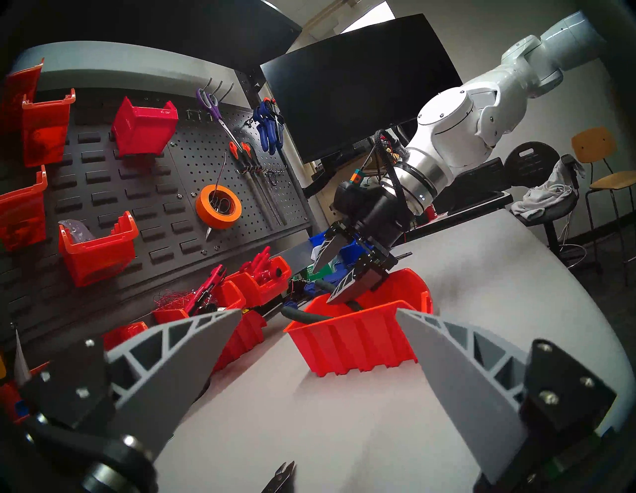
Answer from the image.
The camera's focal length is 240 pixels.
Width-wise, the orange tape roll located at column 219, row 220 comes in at 113 millimetres.
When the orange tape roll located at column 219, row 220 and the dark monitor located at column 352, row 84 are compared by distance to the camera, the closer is the orange tape roll.
